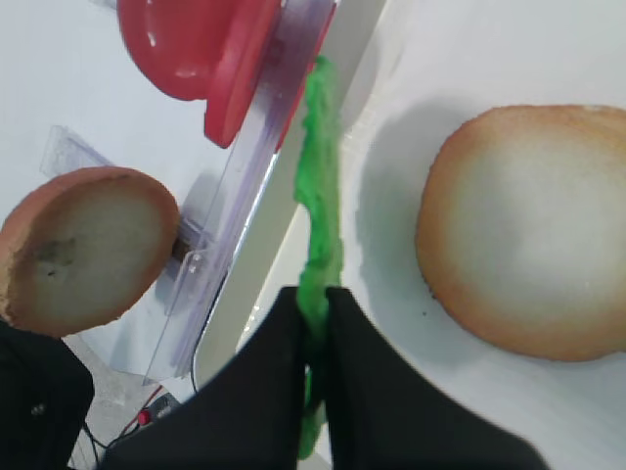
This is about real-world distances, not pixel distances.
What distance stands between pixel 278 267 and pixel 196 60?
10.9 centimetres

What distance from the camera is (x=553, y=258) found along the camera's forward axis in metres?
0.167

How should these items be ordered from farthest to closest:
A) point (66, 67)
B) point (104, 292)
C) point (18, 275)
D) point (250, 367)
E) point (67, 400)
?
point (67, 400), point (66, 67), point (104, 292), point (18, 275), point (250, 367)

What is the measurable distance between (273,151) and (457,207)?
9.1 centimetres

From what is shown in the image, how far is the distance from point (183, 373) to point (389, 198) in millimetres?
159

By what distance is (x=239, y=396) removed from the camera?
7.1 centimetres

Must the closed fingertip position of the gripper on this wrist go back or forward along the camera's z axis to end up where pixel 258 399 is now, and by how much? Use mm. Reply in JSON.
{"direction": "back", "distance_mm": 53}

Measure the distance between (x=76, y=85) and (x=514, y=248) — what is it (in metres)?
0.299

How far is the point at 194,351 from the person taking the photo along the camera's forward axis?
26.4 cm

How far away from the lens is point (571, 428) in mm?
183

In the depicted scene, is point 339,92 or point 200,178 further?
point 200,178

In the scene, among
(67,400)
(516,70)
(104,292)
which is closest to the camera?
(516,70)

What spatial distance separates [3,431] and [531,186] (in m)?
0.407

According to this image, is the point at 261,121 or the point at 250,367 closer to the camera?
the point at 250,367

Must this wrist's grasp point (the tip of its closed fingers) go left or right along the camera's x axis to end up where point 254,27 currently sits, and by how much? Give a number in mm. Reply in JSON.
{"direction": "left", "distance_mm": 21}

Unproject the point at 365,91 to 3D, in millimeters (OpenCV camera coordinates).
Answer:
(22, -58, 216)

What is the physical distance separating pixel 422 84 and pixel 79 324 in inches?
8.23

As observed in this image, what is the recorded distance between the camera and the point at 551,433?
18.6 cm

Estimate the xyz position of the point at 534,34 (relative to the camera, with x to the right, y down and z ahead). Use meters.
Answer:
(0.082, -0.069, 0.181)

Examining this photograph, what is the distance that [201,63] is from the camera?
0.193m

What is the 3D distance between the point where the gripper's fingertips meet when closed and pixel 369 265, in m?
0.100

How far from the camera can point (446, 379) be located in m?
0.205

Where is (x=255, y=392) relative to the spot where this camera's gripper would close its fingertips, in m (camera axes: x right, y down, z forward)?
(-0.009, 0.001, -0.050)

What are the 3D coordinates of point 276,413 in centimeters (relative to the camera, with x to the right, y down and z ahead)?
(-0.5, 2.6, 6.5)

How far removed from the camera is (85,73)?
1.058 ft

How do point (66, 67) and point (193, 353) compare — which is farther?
point (66, 67)

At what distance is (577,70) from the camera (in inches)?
6.87
